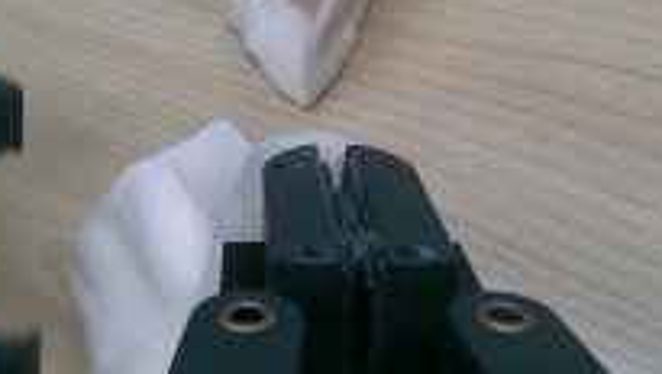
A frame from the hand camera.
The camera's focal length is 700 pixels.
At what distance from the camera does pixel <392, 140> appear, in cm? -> Approximately 20.9 cm
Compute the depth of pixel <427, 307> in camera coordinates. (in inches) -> Approximately 3.1 in
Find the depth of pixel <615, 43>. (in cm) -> Approximately 21.3 cm
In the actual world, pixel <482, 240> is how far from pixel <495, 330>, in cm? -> Approximately 11.5 cm
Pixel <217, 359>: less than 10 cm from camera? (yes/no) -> Yes
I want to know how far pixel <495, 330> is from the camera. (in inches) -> Approximately 2.8 in
